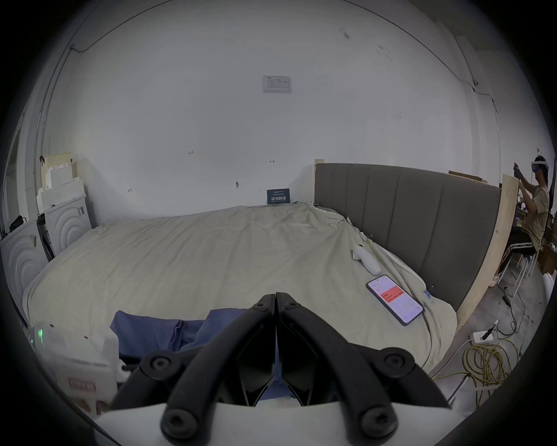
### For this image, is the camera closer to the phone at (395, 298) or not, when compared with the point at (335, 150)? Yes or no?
yes

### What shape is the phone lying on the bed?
The phone is a rectangle with rounded corners.

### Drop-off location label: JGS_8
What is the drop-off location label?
JGS_8

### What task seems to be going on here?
Handling dark blue cloth on a bed

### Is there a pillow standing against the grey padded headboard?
No, there is no pillow against the headboard.

